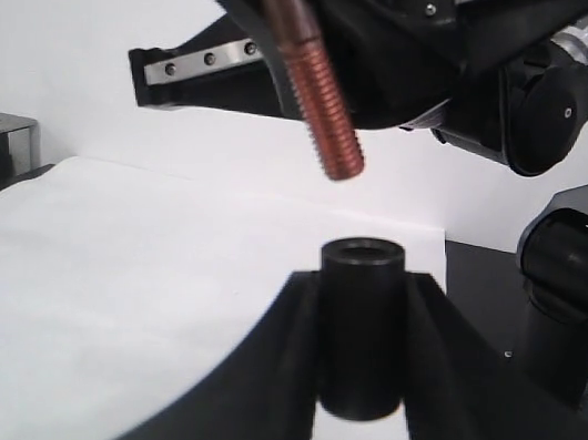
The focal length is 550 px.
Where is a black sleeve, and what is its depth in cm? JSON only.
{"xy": [361, 328], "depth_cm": 10.4}
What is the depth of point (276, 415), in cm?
6.7
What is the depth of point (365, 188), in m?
0.764
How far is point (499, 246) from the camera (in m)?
0.762
